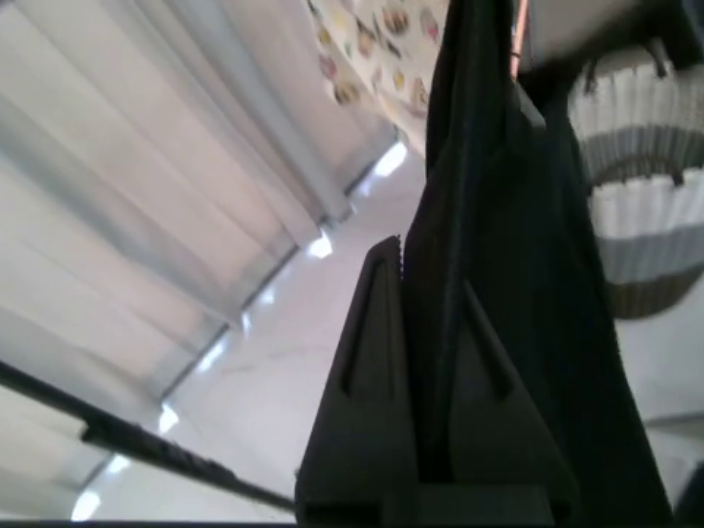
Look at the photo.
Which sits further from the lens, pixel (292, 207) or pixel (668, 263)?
pixel (292, 207)
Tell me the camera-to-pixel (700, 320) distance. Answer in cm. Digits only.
101
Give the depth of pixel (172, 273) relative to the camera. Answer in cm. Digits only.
137
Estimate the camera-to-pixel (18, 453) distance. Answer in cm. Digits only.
125
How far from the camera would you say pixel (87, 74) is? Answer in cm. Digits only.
100
